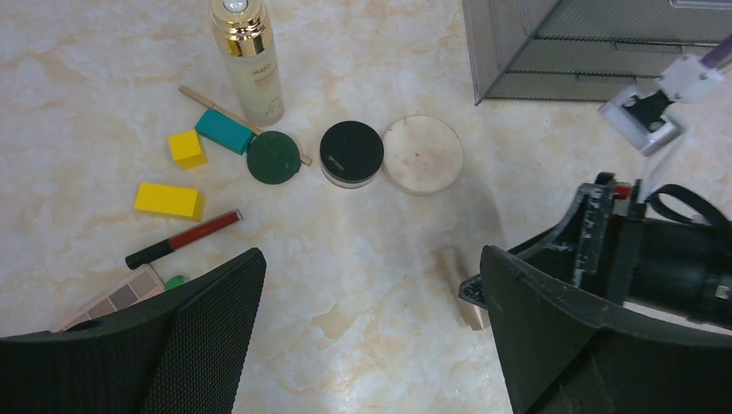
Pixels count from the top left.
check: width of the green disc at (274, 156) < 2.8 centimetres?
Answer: nope
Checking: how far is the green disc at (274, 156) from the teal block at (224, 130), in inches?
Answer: approximately 2.1 inches
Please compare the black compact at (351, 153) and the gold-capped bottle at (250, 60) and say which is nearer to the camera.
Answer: the gold-capped bottle
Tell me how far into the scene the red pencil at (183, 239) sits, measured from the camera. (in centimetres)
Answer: approximately 33.2 centimetres
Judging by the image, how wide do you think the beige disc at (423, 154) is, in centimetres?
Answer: approximately 8.4 centimetres
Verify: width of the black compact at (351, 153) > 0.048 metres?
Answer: yep
